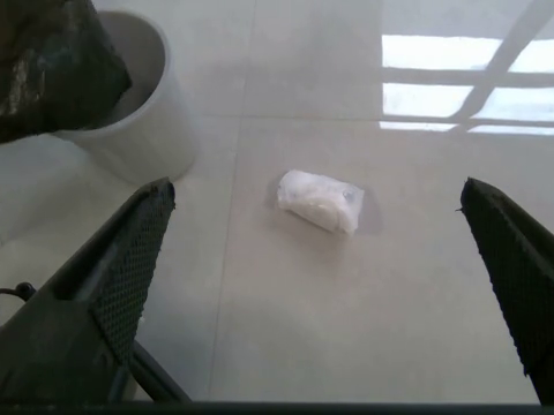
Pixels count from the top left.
* **point (322,174) distance from viewpoint:** 815 mm
* **depth of point (266,330):** 712 mm
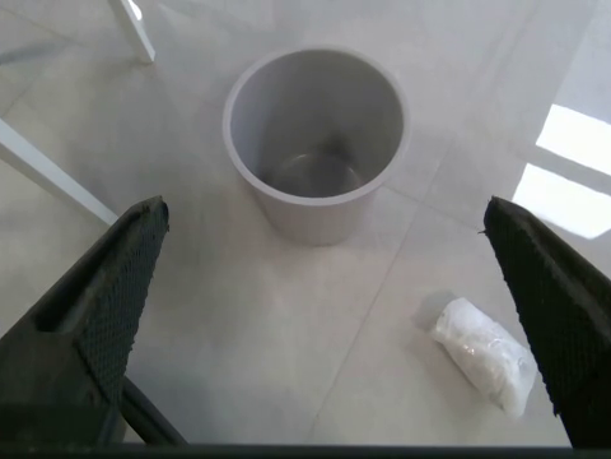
* **point (432,388) distance from viewpoint:** 721 mm
* **depth of point (469,240):** 809 mm
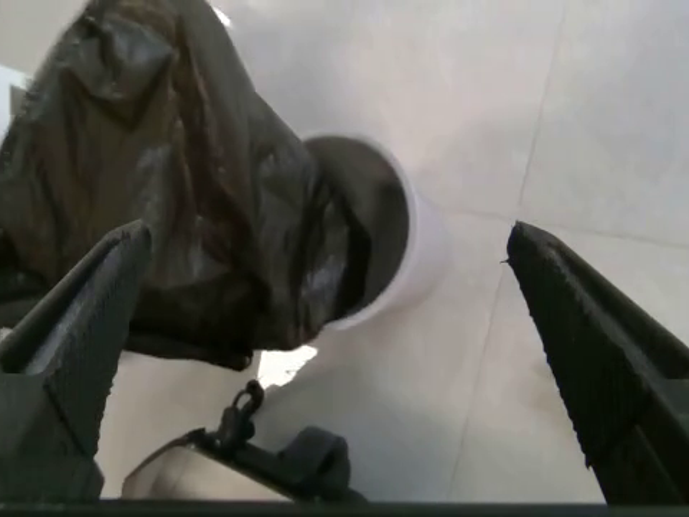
* **point (167,421) distance from viewpoint:** 989 mm
* **depth of point (627,216):** 723 mm
